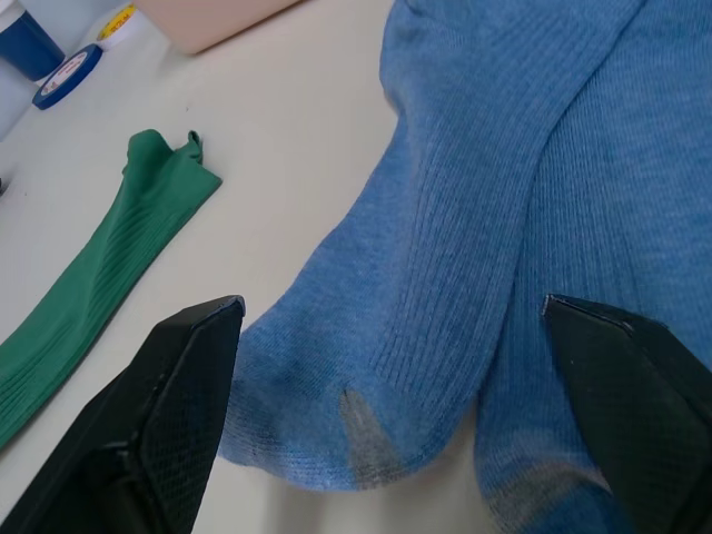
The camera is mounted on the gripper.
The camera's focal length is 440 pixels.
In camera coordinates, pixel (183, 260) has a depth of 21.4 cm.
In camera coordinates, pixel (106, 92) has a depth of 47.6 cm.
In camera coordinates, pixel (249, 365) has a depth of 11.3 cm.
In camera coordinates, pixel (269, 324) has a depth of 12.2 cm.
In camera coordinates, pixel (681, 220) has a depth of 9.9 cm.
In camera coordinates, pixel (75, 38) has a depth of 70.4 cm.
